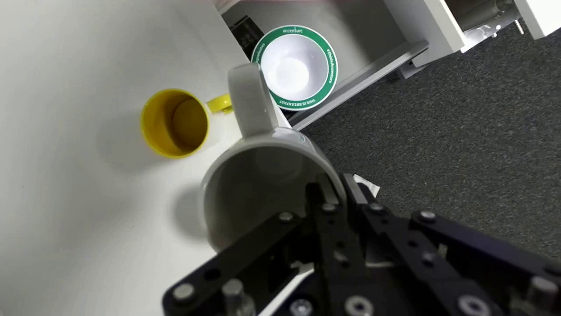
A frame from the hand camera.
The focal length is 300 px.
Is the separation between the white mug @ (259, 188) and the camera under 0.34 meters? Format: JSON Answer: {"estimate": true}
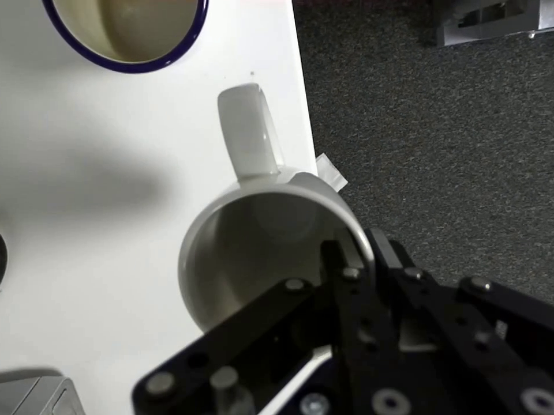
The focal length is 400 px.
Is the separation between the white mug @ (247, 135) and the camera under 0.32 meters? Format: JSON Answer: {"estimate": true}
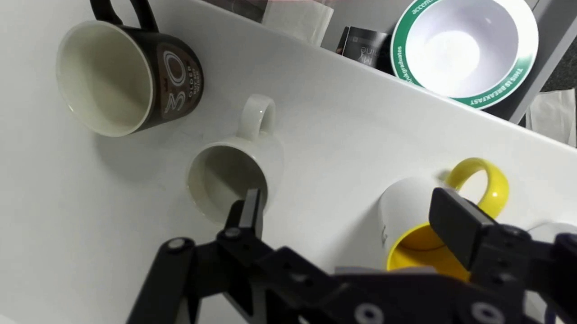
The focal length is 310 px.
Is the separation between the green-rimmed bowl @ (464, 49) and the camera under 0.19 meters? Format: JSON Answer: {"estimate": false}
